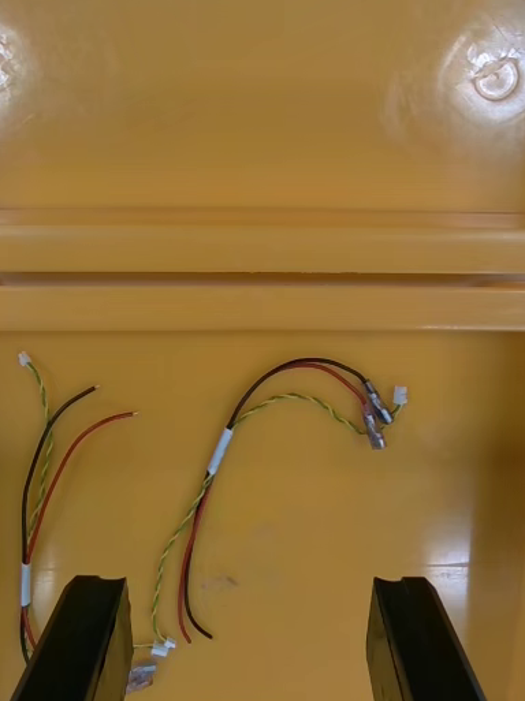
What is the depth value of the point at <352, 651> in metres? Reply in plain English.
It's 0.295 m away.
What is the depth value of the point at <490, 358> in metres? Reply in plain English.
It's 0.256 m away.
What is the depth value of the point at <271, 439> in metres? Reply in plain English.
It's 0.259 m away.
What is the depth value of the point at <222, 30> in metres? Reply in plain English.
It's 0.211 m away.
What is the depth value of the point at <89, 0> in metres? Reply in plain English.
It's 0.206 m away.
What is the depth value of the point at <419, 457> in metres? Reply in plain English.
It's 0.267 m away.
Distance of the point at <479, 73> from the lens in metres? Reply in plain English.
It's about 0.221 m away.
